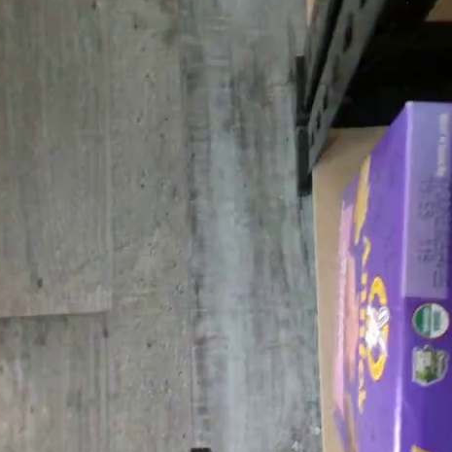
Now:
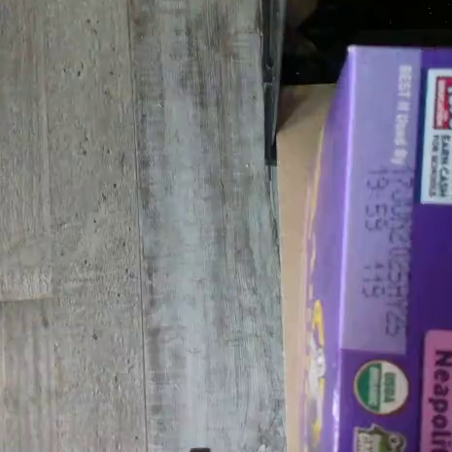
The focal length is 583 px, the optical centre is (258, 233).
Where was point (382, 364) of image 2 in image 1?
[431, 305]
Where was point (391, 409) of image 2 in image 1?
[438, 335]
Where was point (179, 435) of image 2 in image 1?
[222, 434]
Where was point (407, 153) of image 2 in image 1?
[446, 169]
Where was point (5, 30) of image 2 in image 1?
[76, 82]
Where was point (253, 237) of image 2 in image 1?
[286, 259]
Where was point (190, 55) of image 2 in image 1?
[233, 104]
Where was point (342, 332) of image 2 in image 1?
[405, 286]
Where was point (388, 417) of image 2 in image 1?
[436, 340]
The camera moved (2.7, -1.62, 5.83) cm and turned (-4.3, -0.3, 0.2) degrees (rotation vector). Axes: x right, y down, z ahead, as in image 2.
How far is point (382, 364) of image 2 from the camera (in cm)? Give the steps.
Match in image 1: (431, 305)
Lens distortion: small
With the camera's turn undone = (431, 305) rotated by (4.3, 0.3, -0.2) degrees = (433, 260)
Shift in y = 260 - 364 = -104 px
Pixels from centre = 260 - 233 = 27 px
Depth = (focal length * move down - pixels from centre * move ahead) / shift = (583 * (-1.62) - 27 * 5.83) / (-104) = (-944.46 - 157.41) / (-104) = -1101.87 / (-104) = 10.6 cm
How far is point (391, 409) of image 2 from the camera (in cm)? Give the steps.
Match in image 1: (438, 335)
Lens distortion: small
With the camera's turn undone = (438, 335) rotated by (4.3, 0.3, -0.2) degrees = (440, 290)
Shift in y = 290 - 409 = -119 px
Pixels from centre = 290 - 233 = 57 px
Depth = (focal length * move down - pixels from centre * move ahead) / shift = (583 * (-1.62) - 57 * 5.83) / (-119) = (-944.46 - 332.31) / (-119) = -1276.77 / (-119) = 10.7 cm
